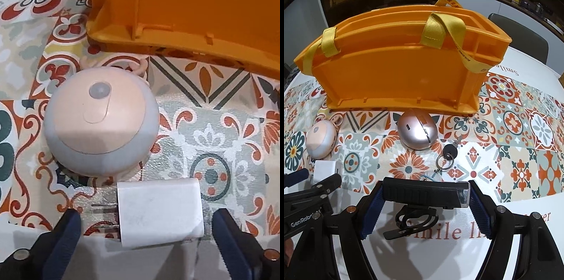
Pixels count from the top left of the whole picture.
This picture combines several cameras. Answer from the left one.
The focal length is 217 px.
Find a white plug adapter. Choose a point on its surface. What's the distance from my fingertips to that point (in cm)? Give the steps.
Where the fingertips would meet: pixel (145, 212), depth ≈ 13.1 cm
White plug adapter: pixel (161, 214), depth ≈ 11.1 cm
Forward = object depth - fingertip depth = 11.1 - 13.1 = -2.0 cm
Right of the fingertips ≈ 0.8 cm
Down from the fingertips ≈ -0.4 cm
Distance = sqrt(forward^2 + right^2 + down^2) = sqrt((-2.0)^2 + 0.8^2 + (-0.4)^2) = 2.2 cm
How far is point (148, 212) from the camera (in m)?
0.111
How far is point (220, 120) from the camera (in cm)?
15.4
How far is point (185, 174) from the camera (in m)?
0.141
